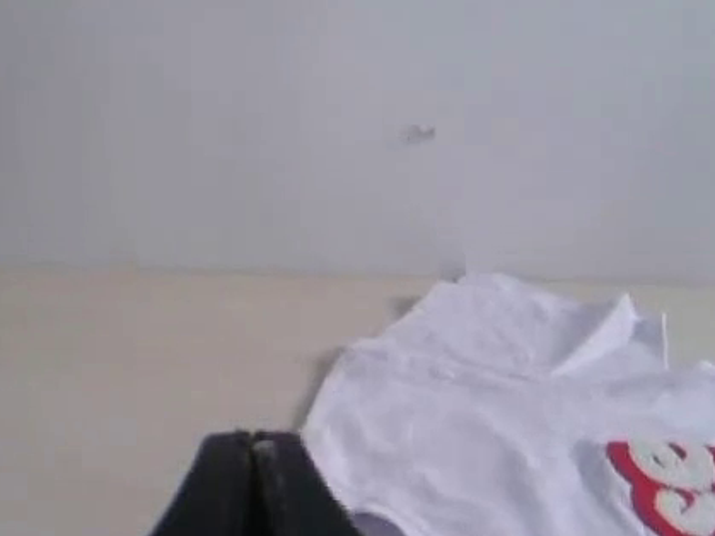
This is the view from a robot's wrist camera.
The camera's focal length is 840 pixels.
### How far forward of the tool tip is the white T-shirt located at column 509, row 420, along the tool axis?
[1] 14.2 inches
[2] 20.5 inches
1

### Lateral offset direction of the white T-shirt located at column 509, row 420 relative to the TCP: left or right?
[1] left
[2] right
2

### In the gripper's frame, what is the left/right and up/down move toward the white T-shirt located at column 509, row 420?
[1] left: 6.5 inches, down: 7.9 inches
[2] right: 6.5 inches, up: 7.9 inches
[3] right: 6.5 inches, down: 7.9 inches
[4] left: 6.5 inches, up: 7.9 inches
3

